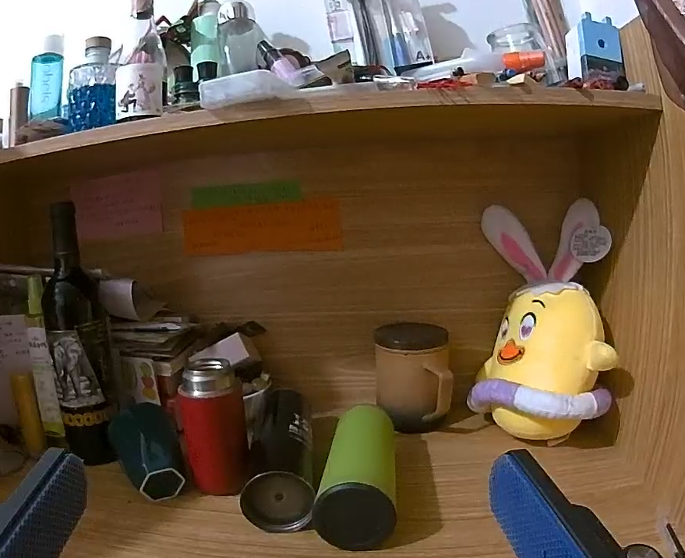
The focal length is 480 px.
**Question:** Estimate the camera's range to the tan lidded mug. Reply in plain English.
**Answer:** The tan lidded mug appears at a camera distance of 532 millimeters.

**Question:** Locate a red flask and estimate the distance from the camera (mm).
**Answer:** x=211, y=423, 407 millimeters

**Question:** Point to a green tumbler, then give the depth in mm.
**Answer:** x=359, y=475, 350 millimeters

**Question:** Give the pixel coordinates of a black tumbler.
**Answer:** x=281, y=460

